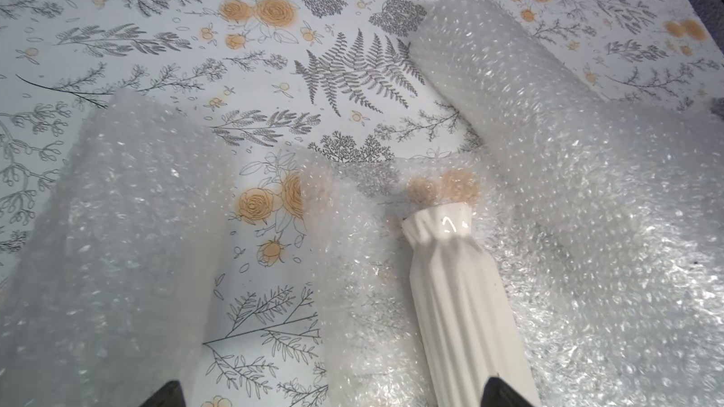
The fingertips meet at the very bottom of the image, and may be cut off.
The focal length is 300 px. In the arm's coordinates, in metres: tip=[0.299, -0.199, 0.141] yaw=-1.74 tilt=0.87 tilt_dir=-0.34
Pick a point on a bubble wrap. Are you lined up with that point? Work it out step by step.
Bubble wrap: at (95, 331)
Spot straight below the gripper: (294, 369)
Error right in the picture ≈ -0.095 m
Error up in the picture ≈ 0.019 m
Picture right, in the arm's axes = (cos(yaw), sin(yaw)) = (cos(-1.74), sin(-1.74)) = (-0.168, -0.986)
Picture up, in the arm's axes = (-sin(yaw), cos(yaw)) = (0.986, -0.168)
Move = error right × picture right + error up × picture up = -0.095 × (-0.168, -0.986) + 0.019 × (0.986, -0.168) = (0.035, 0.090) m
Goal = tip + move = (0.299, -0.199) + (0.035, 0.090) = (0.334, -0.109) m
Length of the move = √(0.035² + 0.090²) = 0.097 m
Lined up (within 0.02 m)? 0.097 ≥ 0.02, so no
